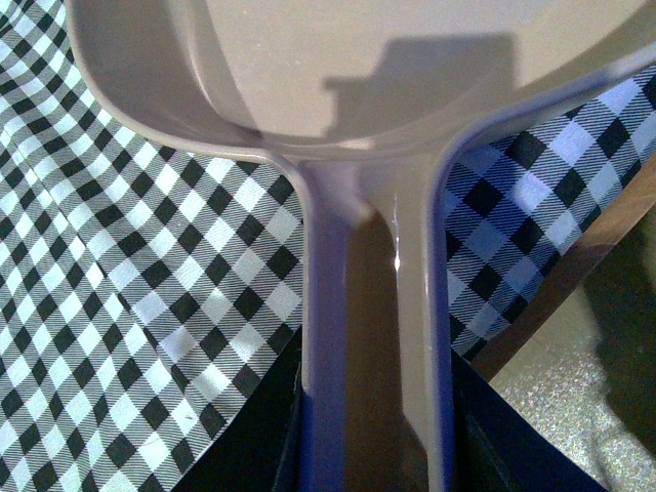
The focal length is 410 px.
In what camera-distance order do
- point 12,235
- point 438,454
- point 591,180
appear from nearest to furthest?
point 438,454, point 591,180, point 12,235

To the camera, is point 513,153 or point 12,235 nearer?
point 513,153

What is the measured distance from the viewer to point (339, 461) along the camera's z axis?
0.076 metres

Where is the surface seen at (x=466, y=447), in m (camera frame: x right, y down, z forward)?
(0.024, 0.035, 0.072)

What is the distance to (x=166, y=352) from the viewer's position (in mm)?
164

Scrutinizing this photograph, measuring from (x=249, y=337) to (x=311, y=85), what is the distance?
10.4 centimetres

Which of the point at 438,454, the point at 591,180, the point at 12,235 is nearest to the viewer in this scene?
the point at 438,454

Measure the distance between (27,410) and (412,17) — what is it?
0.798ft

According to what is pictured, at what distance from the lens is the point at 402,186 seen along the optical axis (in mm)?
90

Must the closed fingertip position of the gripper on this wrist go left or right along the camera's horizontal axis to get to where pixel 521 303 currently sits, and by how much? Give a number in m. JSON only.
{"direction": "right", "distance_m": 0.059}

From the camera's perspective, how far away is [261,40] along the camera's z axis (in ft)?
0.580

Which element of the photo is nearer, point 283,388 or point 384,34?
point 283,388

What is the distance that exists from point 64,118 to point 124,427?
16.7 centimetres

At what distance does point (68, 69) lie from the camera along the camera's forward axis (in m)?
0.235

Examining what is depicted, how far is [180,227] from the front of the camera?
0.582 feet

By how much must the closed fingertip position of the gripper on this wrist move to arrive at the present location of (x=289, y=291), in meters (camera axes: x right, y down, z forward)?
(-0.023, -0.006, 0.054)

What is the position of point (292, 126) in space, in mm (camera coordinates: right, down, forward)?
(-15, -51, 167)

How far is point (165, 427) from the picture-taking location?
163mm

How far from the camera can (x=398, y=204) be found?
3.55 inches

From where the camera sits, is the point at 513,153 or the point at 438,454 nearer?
the point at 438,454

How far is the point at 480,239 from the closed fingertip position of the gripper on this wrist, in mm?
64

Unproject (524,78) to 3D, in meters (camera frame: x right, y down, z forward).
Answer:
(0.068, -0.060, 0.141)

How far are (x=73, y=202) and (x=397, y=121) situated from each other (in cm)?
15.9

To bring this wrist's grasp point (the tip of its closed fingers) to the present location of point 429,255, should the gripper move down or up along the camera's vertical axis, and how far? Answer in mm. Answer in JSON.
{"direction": "up", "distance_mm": 20}

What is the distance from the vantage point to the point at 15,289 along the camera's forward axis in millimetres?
211

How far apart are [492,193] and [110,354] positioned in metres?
0.172
